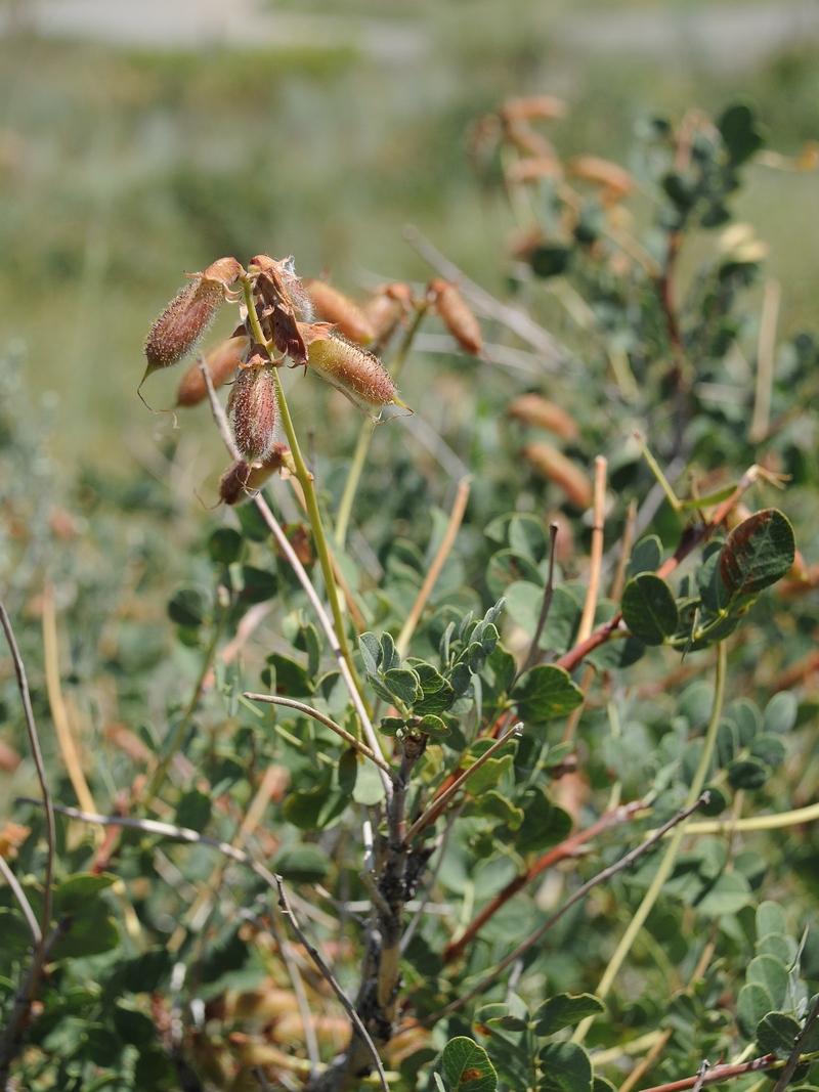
Prompt: Guess the length of the cluster of seed pods at pixel [294, 343]. Use centimeters. Return JSON.
Response: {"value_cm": 5.1}

Prompt: Of the cluster of seed pods at pixel [294, 343] and the green stem at pixel [671, 847], which lies nearer to the camera? Return JSON.
Response: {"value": "cluster of seed pods"}

Prompt: Camera distance of the thin branch at pixel [305, 584], in centimeters? Return JSON.
Response: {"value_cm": 26.5}

Prompt: Give your best guess for how wide the pod with pointed tip at pixel [350, 370] is. Use centimeters. Return JSON.
Response: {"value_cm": 0.7}

Prompt: In the real world, how wide is the green stem at pixel [671, 847], in centimeters? Return JSON.
Response: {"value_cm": 0.2}

Prompt: Which is the bigger of the two objects in reality, the green stem at pixel [671, 847] or the brown seed pod at pixel [189, 314]? Return JSON.
Response: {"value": "green stem"}

